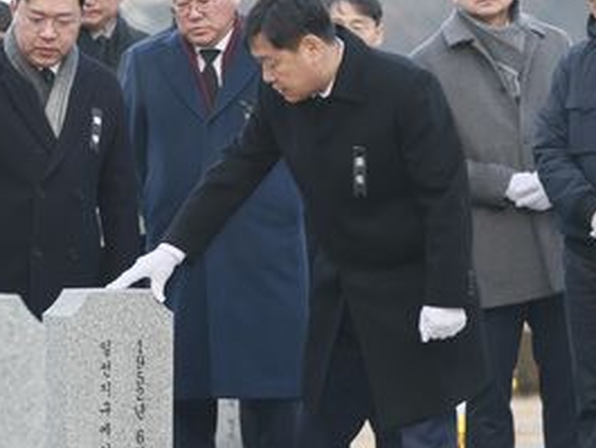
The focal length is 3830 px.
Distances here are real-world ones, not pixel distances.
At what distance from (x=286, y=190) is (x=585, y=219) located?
124 centimetres

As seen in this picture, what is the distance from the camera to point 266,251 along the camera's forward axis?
45.2 ft

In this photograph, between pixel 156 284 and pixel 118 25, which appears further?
pixel 118 25

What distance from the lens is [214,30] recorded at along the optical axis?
44.7ft

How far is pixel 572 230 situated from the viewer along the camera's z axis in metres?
13.4

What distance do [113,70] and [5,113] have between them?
1467 mm

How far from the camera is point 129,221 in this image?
43.5ft

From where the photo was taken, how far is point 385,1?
78155mm

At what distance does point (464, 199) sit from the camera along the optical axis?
1135cm

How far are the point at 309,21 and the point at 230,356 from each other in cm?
264

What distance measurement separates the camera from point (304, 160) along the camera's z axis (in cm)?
1158

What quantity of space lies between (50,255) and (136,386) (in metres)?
0.78

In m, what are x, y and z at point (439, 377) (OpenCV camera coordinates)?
(0.42, 0.46, 11.47)

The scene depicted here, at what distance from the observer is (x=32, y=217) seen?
1291 cm

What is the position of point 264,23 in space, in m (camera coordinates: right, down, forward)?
(-0.10, -0.58, 11.10)

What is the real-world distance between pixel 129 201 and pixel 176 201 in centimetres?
57

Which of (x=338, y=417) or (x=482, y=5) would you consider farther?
(x=482, y=5)

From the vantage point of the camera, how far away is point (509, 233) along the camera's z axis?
1444 centimetres

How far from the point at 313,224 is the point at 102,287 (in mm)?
1622

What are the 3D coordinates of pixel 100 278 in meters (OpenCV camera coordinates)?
(-0.69, 0.19, 13.26)
